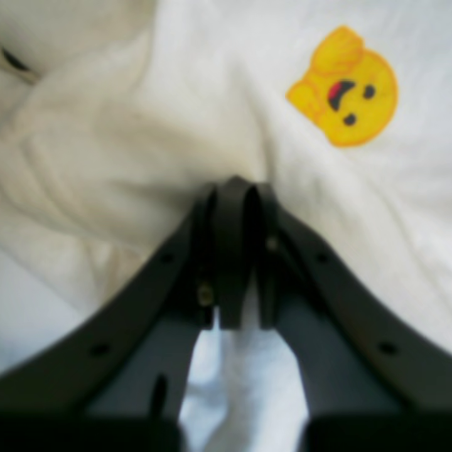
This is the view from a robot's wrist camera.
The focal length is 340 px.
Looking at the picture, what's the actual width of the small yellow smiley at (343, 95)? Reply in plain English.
The width across the small yellow smiley at (343, 95) works out to 3cm.

